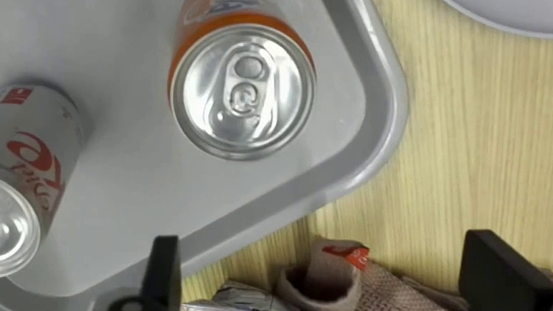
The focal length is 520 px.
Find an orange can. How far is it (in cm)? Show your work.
Pixel: (242, 79)
Edge pixels: (172, 57), (315, 80)
Size in pixels = √((315 − 172)² + (80 − 57)²) = 145 px
Actual size ≈ 5.3 cm
Depth = focal length × actual size / size in pixels = 520 × 5.3 / 145 = 19.0 cm
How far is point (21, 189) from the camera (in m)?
0.211
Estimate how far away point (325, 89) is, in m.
0.302
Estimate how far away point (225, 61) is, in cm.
18.7
